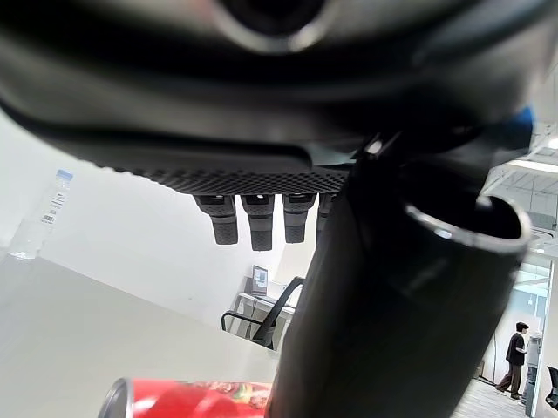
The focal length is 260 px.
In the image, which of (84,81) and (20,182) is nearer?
(84,81)

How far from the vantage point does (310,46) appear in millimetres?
43

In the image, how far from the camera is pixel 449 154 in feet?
0.17

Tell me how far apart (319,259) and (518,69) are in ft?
0.17

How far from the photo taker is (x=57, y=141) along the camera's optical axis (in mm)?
54

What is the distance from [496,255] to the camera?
46 mm

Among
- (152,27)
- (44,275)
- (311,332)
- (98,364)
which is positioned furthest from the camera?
(44,275)

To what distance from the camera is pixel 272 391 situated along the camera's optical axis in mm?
85

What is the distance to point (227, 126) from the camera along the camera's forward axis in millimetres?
54

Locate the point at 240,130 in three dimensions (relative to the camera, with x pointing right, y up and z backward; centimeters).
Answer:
(-1.1, 1.9, -5.4)

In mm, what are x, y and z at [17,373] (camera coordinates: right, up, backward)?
(-244, -137, -228)

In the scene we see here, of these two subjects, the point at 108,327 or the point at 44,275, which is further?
the point at 44,275

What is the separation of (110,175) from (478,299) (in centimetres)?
104.6

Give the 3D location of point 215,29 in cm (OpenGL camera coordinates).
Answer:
(-1.2, 2.9, -4.1)

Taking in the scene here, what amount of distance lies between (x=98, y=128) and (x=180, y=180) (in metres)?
0.03

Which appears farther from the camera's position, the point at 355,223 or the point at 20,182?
the point at 20,182

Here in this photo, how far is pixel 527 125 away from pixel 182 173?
7.8cm

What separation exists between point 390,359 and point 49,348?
1.263 feet

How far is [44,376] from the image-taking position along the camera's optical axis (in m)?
0.24

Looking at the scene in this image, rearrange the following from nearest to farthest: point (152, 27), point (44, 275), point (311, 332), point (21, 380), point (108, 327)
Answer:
point (152, 27) < point (311, 332) < point (21, 380) < point (108, 327) < point (44, 275)

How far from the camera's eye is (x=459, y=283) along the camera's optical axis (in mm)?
46

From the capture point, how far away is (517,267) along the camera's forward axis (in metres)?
0.05
